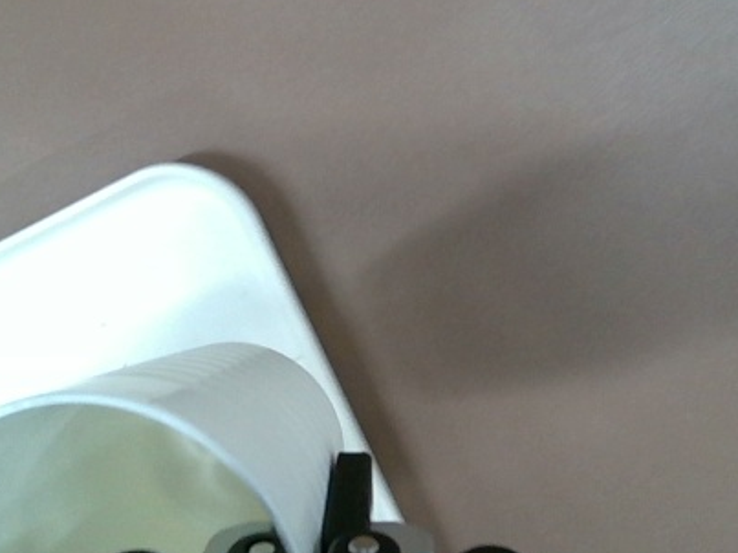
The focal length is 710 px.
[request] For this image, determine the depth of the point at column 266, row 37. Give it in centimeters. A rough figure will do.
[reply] approximately 24 centimetres
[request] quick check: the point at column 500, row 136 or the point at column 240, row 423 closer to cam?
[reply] the point at column 240, row 423
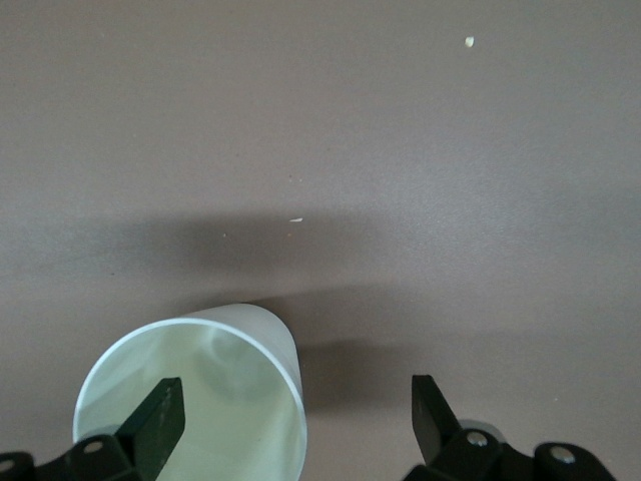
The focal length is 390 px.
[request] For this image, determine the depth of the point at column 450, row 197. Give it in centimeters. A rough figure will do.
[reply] approximately 20 centimetres
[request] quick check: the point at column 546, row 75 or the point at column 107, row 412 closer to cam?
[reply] the point at column 107, row 412
